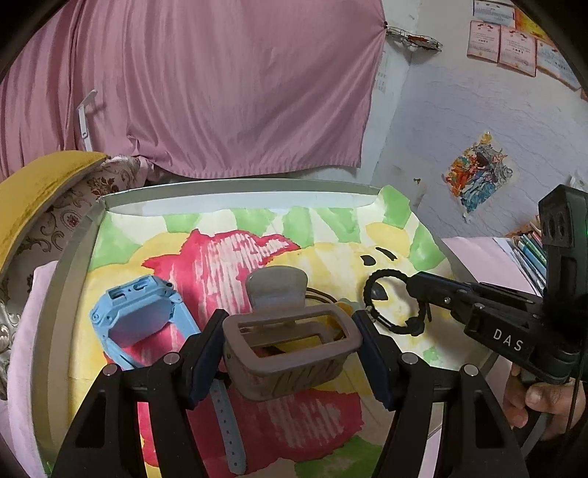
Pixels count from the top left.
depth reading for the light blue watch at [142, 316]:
0.10 metres.
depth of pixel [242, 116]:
0.95 metres.
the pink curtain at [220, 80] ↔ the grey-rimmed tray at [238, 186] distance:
0.97 metres.
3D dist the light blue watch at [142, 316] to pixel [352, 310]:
0.12 metres.
